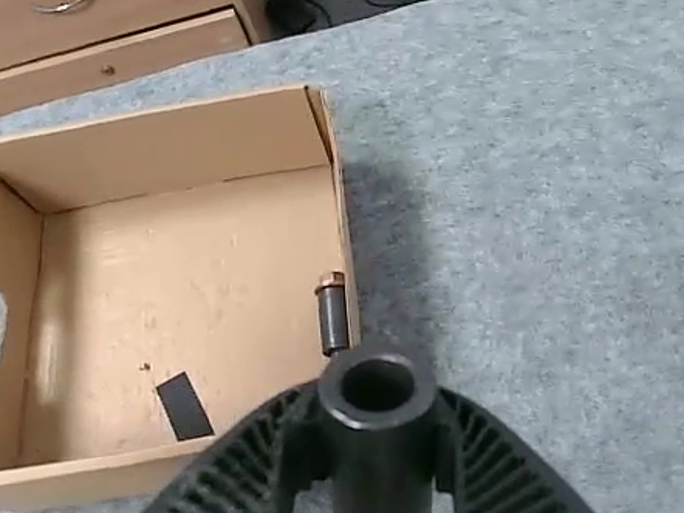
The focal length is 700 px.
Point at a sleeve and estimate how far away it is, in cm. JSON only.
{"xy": [381, 482], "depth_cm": 12.4}
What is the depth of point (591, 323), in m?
0.36
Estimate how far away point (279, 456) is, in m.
0.11
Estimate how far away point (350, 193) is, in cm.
41.0
